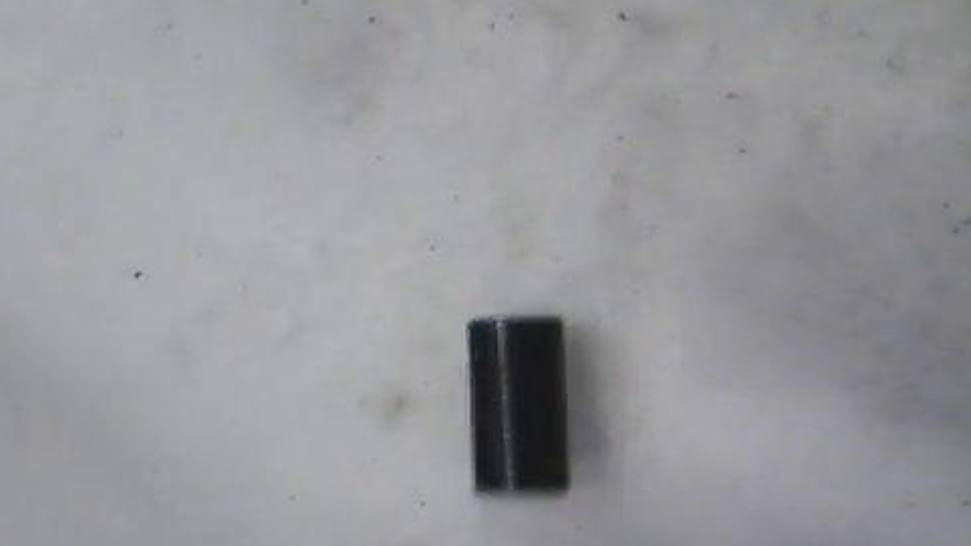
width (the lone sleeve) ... 0.7 inches
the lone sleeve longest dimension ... 1.3 inches
